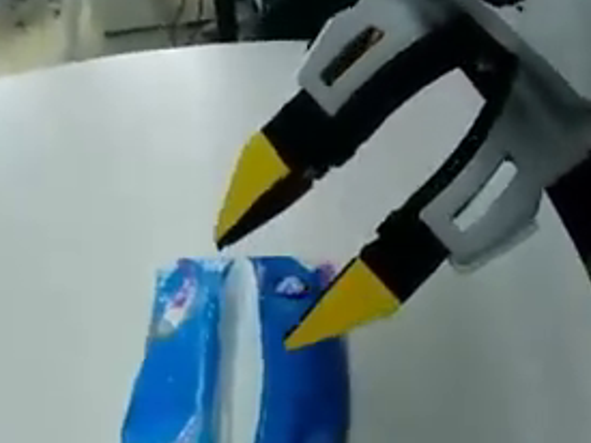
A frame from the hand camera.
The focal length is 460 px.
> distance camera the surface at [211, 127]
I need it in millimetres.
409 millimetres
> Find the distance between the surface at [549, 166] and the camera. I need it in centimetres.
12.4 centimetres
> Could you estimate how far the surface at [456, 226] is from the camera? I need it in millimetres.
136 millimetres
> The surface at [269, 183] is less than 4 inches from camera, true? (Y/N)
N
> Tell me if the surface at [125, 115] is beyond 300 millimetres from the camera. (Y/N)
Y
